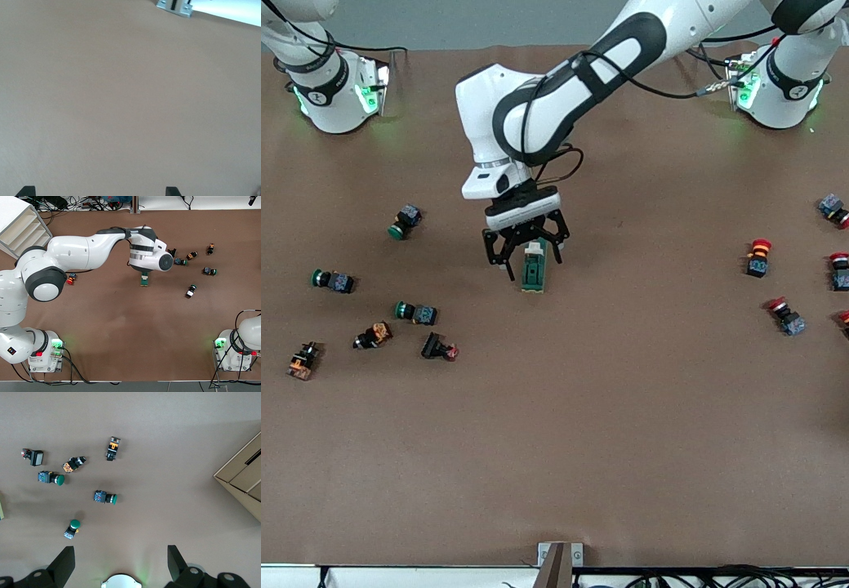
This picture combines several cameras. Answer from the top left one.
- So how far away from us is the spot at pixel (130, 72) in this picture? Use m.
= 0.423
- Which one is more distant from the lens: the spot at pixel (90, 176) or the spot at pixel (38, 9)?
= spot at pixel (38, 9)
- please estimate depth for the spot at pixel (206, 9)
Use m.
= 0.575
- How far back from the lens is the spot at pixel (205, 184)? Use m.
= 0.308
